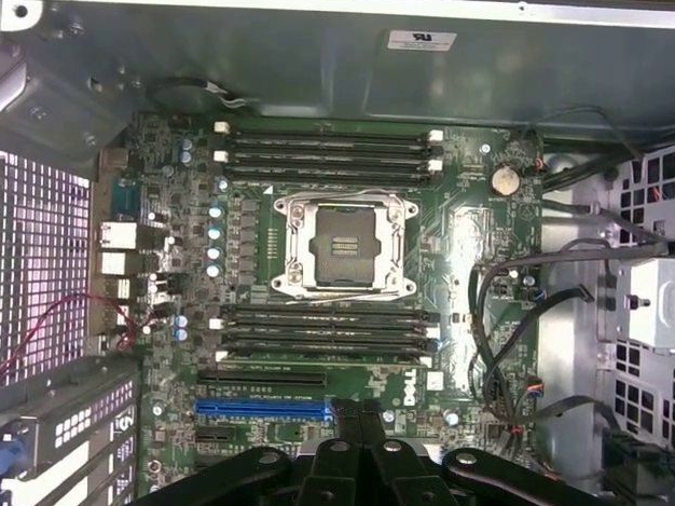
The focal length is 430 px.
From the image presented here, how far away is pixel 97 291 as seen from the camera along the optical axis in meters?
0.28

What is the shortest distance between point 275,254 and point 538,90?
20.1 cm

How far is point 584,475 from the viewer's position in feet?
1.03

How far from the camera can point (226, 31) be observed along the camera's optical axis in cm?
19.8

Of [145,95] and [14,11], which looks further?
[145,95]

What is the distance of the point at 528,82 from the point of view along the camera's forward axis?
0.24m

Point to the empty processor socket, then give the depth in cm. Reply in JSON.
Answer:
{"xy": [344, 247], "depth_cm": 30.9}

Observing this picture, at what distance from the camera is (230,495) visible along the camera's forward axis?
91 millimetres

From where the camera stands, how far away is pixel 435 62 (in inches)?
8.81

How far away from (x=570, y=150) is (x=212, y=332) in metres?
0.31

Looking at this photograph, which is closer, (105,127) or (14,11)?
(14,11)

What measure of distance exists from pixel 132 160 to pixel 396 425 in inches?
10.54

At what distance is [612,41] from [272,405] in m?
0.29

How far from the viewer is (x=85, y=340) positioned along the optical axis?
27.2 cm

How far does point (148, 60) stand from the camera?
0.764ft

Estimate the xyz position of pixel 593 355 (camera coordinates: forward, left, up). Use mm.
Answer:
(328, -200, -80)

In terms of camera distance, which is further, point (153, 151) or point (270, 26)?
point (153, 151)

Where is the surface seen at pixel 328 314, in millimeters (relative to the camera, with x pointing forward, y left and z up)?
(309, 7, -45)
